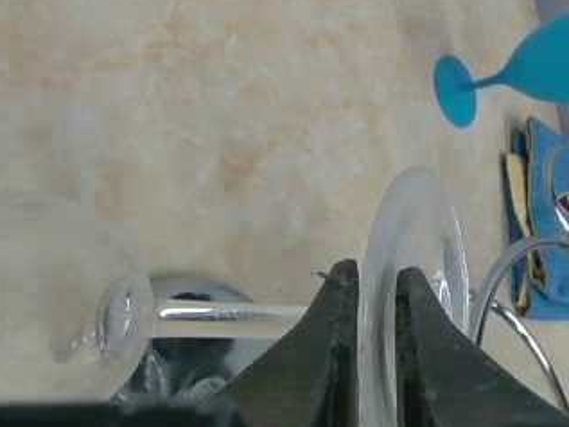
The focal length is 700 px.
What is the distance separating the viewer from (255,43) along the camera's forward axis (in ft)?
1.668

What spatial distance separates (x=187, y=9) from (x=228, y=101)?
6.5cm

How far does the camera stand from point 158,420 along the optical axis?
0.038 m

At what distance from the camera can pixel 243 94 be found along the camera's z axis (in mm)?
493

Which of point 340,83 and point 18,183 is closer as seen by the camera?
point 18,183

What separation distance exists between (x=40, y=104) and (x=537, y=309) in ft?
1.764

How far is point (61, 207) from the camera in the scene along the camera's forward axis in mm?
393

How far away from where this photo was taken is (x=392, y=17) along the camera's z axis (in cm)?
63.2

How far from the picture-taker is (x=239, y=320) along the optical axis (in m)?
0.441

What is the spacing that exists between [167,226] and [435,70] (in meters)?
0.349

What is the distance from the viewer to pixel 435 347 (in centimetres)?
9.7

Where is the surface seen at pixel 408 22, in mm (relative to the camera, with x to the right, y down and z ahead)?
(117, -180, 647)

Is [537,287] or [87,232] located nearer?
[87,232]

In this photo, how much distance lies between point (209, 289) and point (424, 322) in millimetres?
339

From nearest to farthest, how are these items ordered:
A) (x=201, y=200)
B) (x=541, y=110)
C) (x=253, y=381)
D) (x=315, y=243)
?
(x=253, y=381) → (x=201, y=200) → (x=315, y=243) → (x=541, y=110)

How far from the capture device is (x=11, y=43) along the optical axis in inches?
15.24

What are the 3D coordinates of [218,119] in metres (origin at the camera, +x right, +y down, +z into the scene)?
(-0.043, -0.063, 0.475)

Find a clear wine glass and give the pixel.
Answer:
(422, 219)
